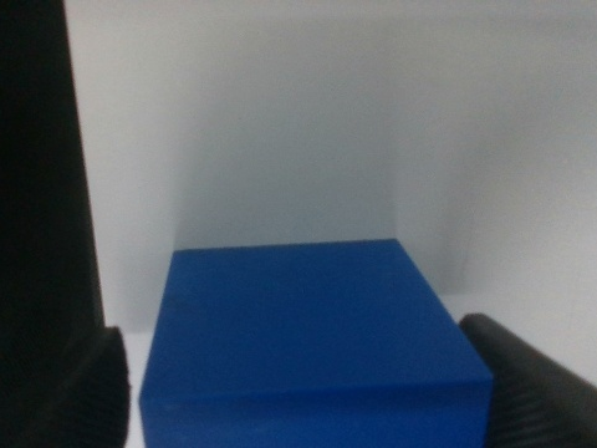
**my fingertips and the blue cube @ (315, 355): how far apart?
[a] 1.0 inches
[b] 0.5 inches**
[a] 1.0 inches

